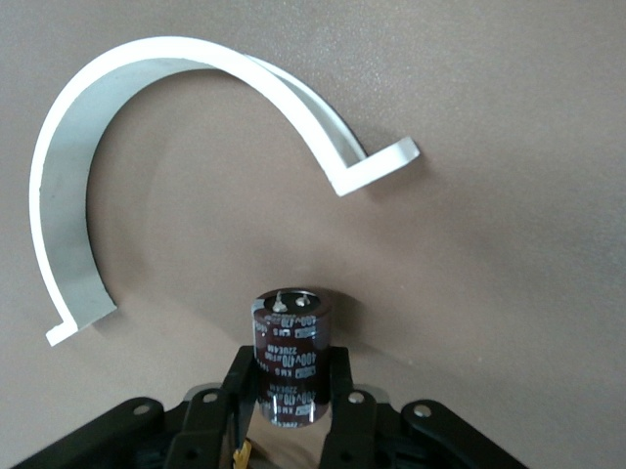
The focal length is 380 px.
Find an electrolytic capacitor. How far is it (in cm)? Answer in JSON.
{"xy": [290, 355], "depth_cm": 13.4}
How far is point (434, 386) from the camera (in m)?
0.158
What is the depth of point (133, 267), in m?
0.193
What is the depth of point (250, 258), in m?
0.170
